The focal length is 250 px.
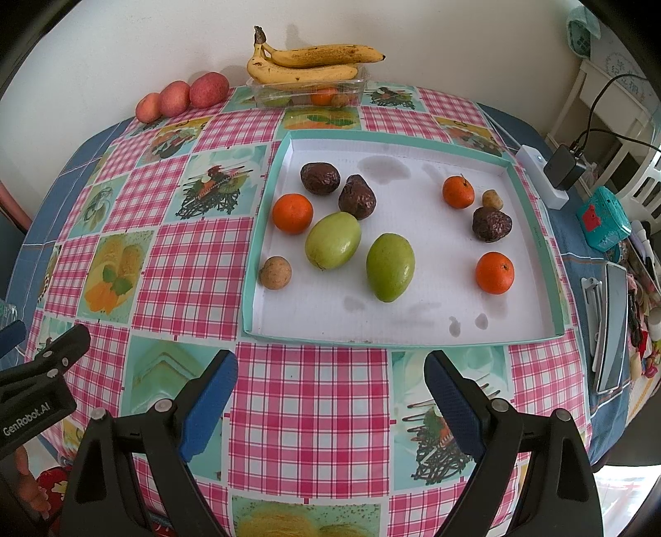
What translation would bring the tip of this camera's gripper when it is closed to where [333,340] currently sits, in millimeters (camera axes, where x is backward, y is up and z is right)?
(-66, -8, 2)

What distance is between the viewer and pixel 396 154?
0.891 ft

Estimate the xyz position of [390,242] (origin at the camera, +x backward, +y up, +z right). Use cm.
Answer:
(-19.0, 3.2, 4.7)

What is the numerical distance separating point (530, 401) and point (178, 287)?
1.174 ft

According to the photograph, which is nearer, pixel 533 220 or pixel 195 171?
pixel 533 220

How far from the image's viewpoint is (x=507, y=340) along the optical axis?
0.19 meters

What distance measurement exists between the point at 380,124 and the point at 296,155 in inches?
5.29

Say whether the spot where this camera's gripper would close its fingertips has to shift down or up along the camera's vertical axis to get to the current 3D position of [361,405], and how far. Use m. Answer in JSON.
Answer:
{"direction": "down", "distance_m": 0.054}

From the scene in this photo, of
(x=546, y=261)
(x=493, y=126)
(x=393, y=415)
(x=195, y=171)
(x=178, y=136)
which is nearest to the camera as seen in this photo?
(x=393, y=415)

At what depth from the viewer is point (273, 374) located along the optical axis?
185 mm

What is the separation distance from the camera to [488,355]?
7.36 inches

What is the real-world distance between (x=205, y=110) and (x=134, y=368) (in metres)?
0.45

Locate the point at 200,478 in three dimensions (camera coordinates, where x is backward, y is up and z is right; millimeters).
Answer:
(-141, -158, -104)

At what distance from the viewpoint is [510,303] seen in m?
0.20

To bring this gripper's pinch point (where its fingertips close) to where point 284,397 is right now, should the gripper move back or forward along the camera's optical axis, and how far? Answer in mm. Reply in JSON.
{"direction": "forward", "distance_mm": 48}

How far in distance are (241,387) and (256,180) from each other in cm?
21.8

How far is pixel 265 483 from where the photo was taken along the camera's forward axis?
0.14 m

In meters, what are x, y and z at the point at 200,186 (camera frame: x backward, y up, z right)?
(-0.266, 0.120, -0.157)

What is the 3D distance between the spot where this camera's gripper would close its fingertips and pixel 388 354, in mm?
79

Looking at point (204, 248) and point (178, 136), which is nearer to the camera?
point (204, 248)

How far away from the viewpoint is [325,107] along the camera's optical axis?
0.33 meters

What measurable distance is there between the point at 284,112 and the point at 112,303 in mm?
355

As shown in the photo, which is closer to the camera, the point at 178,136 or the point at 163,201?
the point at 163,201

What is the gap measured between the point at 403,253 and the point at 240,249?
5.83 inches

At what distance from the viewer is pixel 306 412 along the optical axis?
0.17m

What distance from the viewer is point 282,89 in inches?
11.07

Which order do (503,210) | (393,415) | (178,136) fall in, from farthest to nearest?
1. (178,136)
2. (503,210)
3. (393,415)
